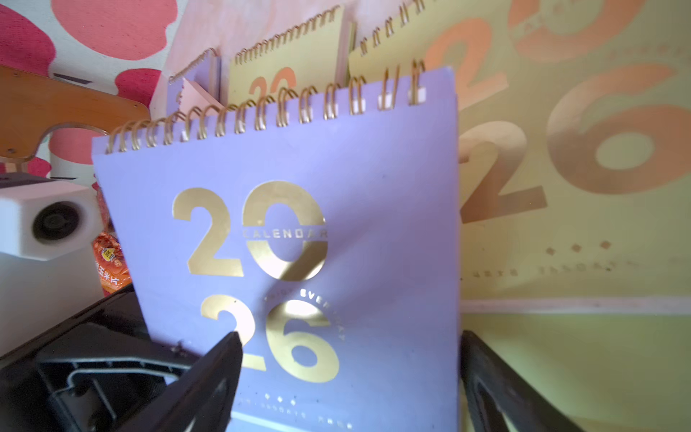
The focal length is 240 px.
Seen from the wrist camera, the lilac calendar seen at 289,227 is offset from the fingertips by 0.022 meters to the left.
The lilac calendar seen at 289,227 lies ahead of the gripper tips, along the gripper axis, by 0.012 meters.
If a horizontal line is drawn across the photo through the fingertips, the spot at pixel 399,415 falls below it.
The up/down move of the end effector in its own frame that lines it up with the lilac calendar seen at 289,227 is 0.044 meters up.
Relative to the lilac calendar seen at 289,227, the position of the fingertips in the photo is lower.
